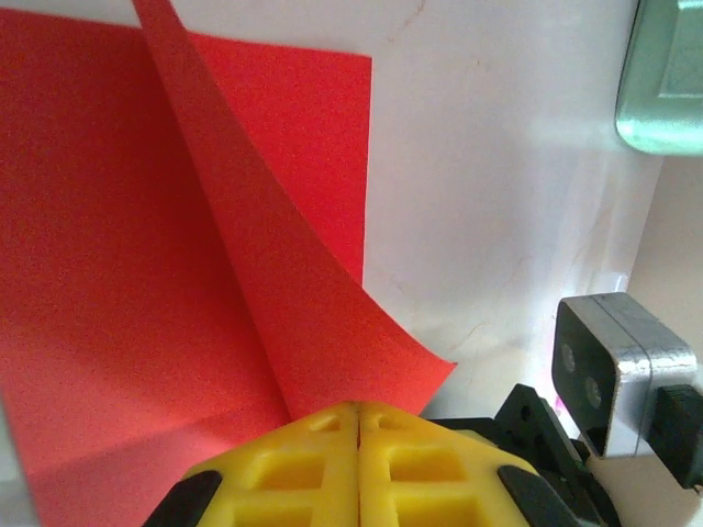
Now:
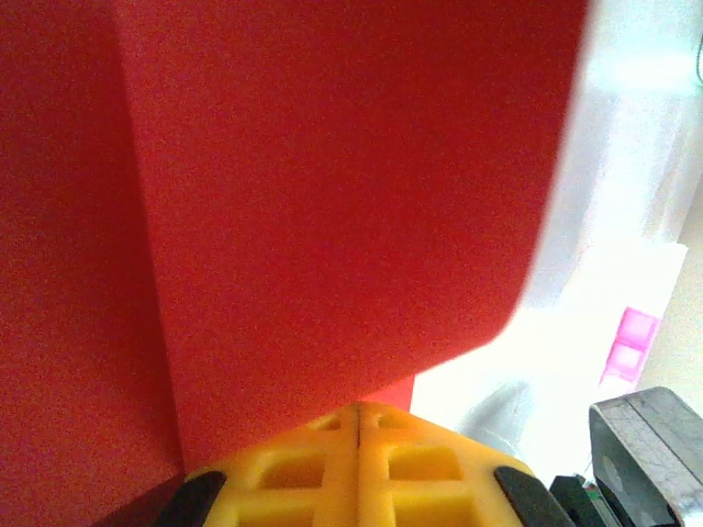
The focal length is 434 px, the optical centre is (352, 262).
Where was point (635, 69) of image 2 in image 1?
[550, 125]
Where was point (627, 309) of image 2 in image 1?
hidden
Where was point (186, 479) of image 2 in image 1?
on the gripper
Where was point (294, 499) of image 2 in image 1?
on the gripper
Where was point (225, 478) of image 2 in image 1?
on the gripper
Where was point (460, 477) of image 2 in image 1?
on the gripper
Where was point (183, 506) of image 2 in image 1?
on the gripper
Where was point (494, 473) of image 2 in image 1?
on the gripper
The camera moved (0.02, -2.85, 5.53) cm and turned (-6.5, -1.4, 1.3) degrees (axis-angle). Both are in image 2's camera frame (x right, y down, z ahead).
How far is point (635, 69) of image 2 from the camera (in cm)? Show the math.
Same point in image 1: (550, 125)
Lens distortion: small
With the camera's turn undone = (550, 125) rotated by (6.5, 1.4, -1.3) degrees = (568, 62)
Parallax in x = 568 - 635 = -67 px
Pixels from centre = 568 - 352 = 216 px
Depth = (focal length * move right - pixels from centre * move ahead) / parallax = (434 * 0.02 - 216 * 5.53) / (-67) = (8.68 - 1194.48) / (-67) = -1185.8 / (-67) = 17.7 cm
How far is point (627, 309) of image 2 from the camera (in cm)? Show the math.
Same point in image 1: hidden, so can't triangulate
Depth by eye ~ 35.6 cm
